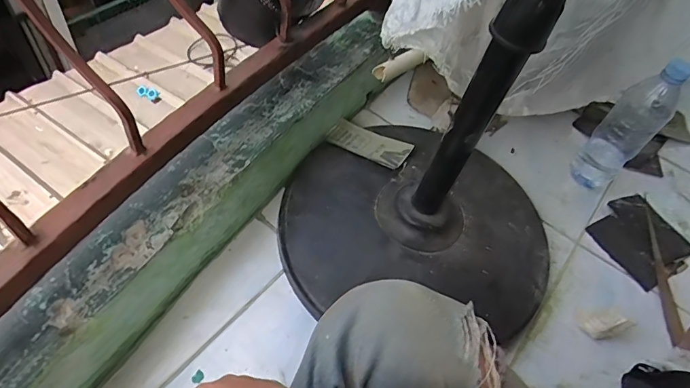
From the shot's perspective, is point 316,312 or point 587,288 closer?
point 316,312

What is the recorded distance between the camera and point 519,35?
36.5 centimetres

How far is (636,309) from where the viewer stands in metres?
0.64

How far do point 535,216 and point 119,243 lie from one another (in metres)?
0.59

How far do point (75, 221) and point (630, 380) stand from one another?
26.16 inches

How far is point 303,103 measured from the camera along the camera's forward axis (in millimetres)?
625

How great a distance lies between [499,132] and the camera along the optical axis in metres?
0.80

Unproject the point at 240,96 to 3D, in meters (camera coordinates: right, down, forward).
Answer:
(-0.134, -0.124, 0.561)

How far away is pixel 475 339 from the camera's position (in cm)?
35.8

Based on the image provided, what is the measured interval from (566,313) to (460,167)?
29.1 cm

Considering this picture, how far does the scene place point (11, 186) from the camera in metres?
1.93

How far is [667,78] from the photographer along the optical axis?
2.127 ft

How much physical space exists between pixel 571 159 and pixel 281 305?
58.5cm

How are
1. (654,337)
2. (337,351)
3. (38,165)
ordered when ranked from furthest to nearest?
(38,165) → (654,337) → (337,351)

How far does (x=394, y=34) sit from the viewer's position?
580 mm

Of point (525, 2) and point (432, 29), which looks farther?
point (432, 29)

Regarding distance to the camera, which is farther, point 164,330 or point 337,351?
point 164,330

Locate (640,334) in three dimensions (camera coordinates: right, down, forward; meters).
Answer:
(0.404, 0.192, 0.602)

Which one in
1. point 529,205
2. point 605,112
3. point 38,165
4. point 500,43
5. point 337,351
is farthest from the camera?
point 38,165

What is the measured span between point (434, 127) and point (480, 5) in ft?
0.86

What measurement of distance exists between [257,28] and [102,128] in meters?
1.90

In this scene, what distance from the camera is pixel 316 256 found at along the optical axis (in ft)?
1.90

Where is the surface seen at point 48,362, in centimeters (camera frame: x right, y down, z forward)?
(-26.6, 15.1, 39.5)
